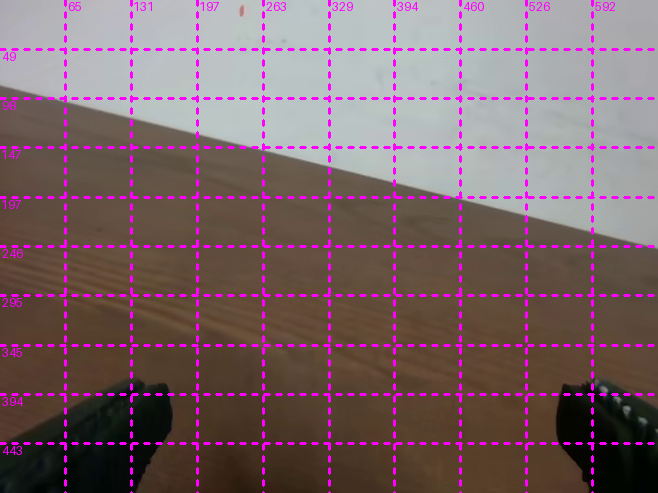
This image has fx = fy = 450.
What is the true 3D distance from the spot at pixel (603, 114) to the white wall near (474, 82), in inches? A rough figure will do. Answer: Around 7 inches.
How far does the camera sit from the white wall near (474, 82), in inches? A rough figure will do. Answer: I'd estimate 21 inches.
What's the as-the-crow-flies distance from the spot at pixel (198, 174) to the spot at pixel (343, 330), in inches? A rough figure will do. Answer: approx 11 inches
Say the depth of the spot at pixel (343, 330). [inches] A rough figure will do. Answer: The spot at pixel (343, 330) sits about 14 inches away.
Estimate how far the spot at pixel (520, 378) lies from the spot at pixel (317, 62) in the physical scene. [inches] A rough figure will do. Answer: Approximately 17 inches.
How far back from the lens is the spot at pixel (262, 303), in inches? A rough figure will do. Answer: Approximately 14 inches.
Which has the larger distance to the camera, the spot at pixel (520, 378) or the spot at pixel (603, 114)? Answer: It would be the spot at pixel (603, 114).
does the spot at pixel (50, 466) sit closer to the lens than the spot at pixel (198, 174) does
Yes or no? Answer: yes
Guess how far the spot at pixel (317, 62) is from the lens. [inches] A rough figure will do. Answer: I'd estimate 22 inches.
